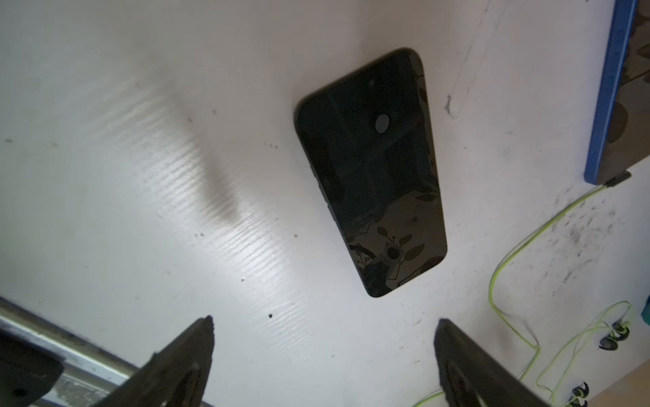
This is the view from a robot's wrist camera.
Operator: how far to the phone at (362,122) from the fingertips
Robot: Approx. 3.8 inches
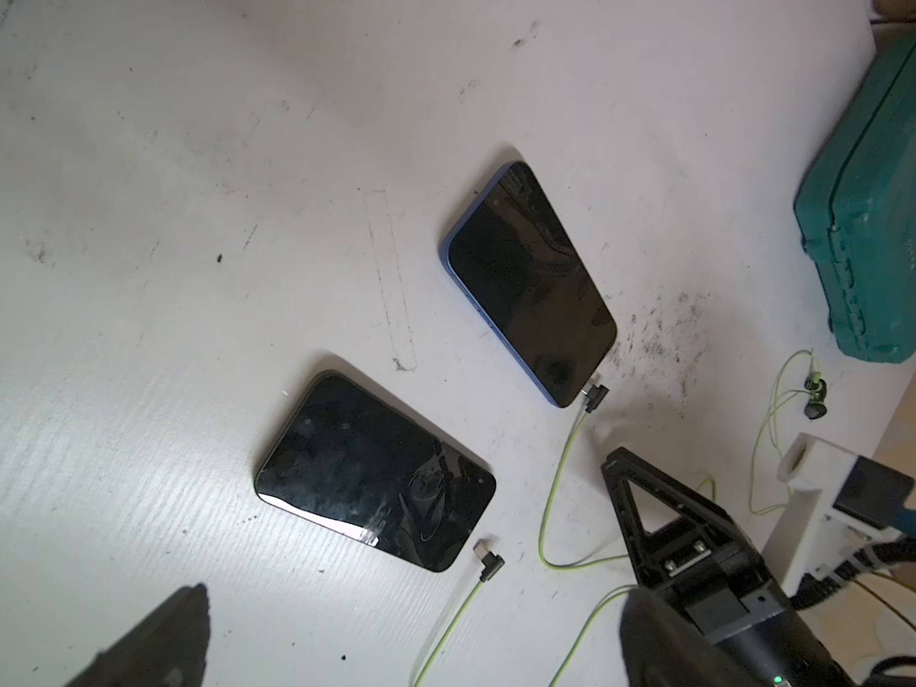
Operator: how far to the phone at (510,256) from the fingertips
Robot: Approx. 7.6 inches
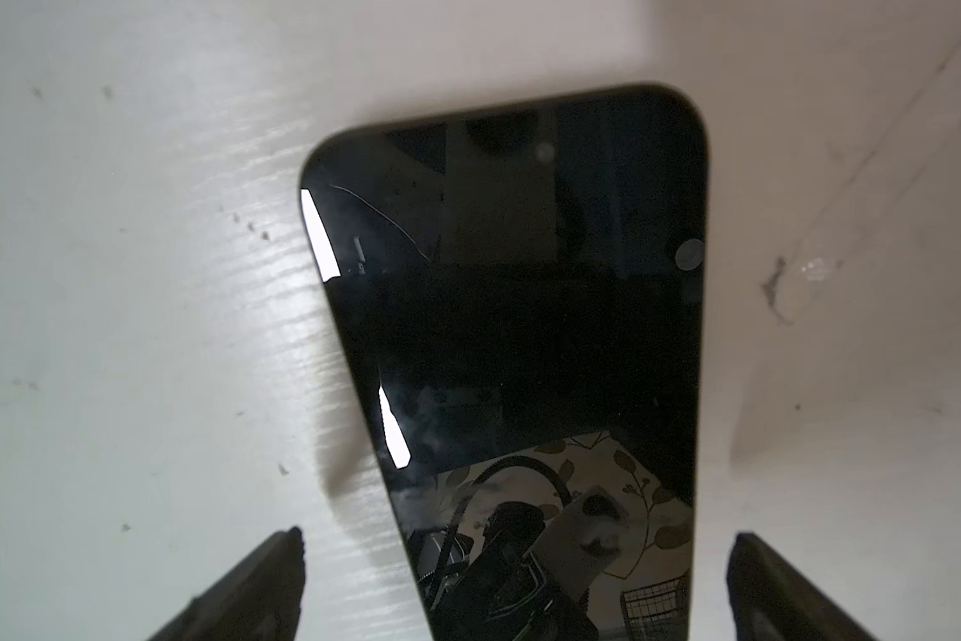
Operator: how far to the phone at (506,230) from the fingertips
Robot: Approx. 2.6 inches
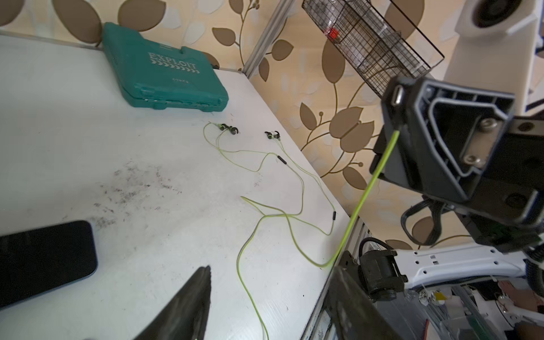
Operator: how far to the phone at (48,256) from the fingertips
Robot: Approx. 11.6 inches
